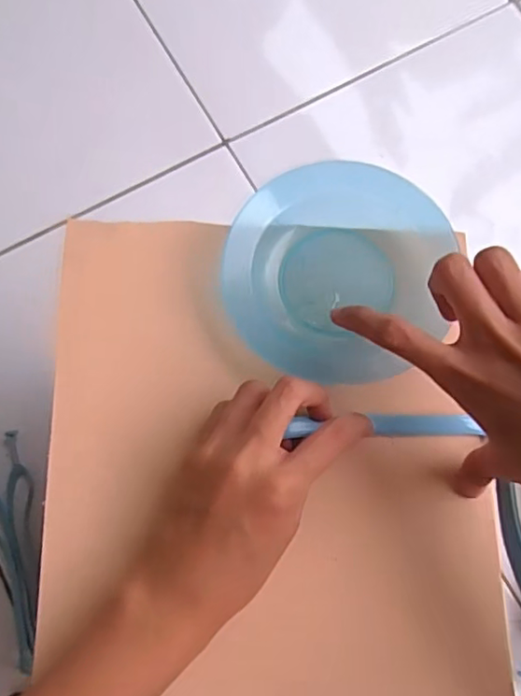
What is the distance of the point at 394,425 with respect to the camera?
314mm

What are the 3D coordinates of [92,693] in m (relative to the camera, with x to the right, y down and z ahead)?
(-0.072, 0.148, 0.250)

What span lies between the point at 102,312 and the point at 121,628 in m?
0.168

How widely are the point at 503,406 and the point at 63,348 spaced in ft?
0.765

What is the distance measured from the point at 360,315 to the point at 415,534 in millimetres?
119

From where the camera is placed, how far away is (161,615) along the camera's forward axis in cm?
26.4

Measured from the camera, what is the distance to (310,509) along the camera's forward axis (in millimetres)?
308

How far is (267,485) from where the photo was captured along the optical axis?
26.0 cm

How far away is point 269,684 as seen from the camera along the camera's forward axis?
28.9 cm

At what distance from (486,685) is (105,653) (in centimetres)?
18.1

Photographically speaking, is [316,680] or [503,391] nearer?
[503,391]

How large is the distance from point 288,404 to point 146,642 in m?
0.124

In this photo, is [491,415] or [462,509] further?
[462,509]

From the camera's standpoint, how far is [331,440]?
27.7 cm

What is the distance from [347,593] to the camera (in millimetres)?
300

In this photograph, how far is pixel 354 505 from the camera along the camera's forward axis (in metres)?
0.309

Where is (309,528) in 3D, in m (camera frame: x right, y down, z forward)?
(0.026, 0.095, 0.307)

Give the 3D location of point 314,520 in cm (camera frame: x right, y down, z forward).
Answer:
(2.8, 9.1, 30.8)

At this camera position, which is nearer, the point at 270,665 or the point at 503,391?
the point at 503,391

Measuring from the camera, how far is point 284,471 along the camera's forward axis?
0.264m

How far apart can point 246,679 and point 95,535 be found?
106 millimetres
